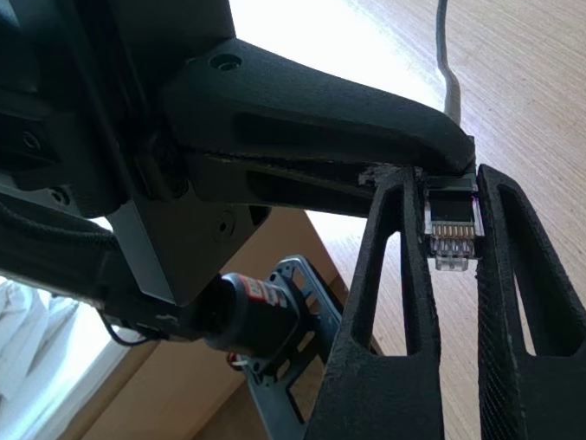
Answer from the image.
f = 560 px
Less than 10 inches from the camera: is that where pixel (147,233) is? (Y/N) Y.
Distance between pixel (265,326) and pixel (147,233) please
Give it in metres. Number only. 0.467
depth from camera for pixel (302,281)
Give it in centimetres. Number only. 66.8
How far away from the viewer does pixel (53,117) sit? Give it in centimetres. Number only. 13.6
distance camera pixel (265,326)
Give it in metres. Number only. 0.611
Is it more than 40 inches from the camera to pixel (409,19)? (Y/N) N.
